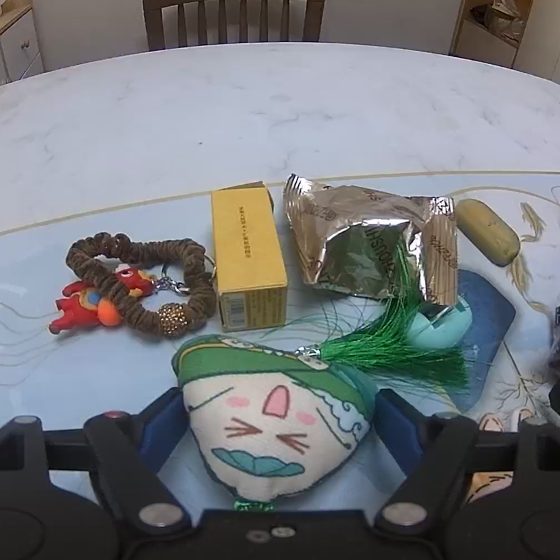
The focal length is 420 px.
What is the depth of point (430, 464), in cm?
7.6
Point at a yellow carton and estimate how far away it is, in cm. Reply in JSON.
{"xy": [247, 260], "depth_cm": 18.4}
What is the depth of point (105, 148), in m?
0.291
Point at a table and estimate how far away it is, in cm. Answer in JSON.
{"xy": [238, 116], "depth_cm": 32.6}
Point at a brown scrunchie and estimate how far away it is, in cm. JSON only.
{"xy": [199, 293], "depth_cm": 19.7}
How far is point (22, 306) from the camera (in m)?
0.197
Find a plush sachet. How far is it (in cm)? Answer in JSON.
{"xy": [274, 421], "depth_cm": 12.5}
